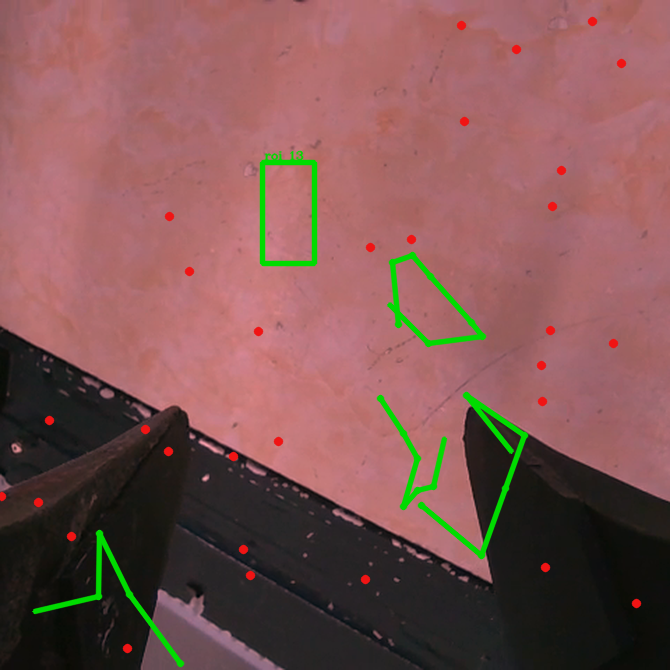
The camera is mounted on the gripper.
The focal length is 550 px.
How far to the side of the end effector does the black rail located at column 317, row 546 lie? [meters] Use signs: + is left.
+0.011
